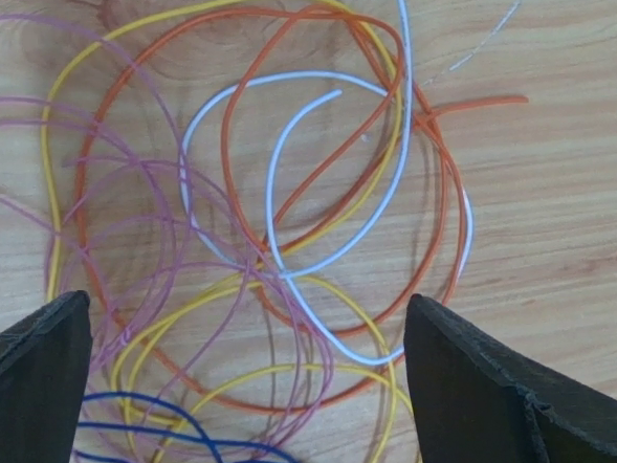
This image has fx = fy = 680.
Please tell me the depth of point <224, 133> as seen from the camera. 23.7 cm
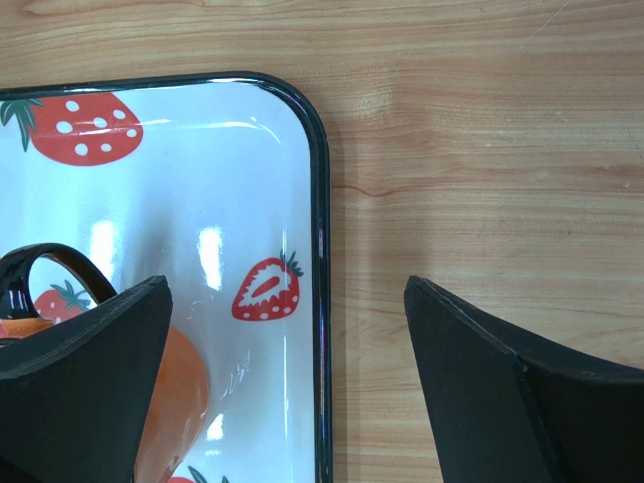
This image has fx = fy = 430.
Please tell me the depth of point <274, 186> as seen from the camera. 21.7 cm
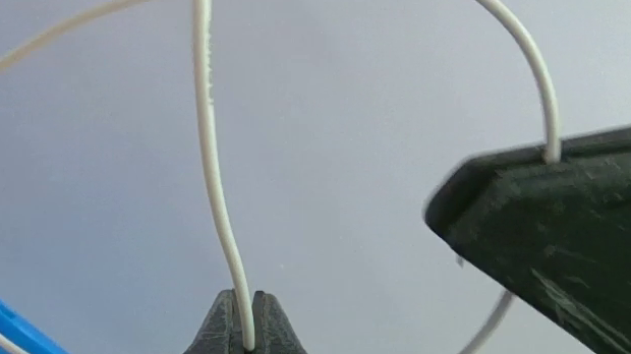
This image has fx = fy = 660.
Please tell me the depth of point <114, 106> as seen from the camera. 43.1 cm
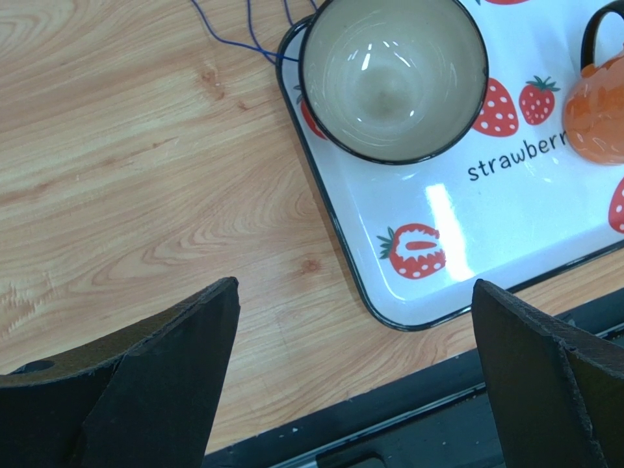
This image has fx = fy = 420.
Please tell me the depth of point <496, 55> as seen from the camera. 34.5 cm
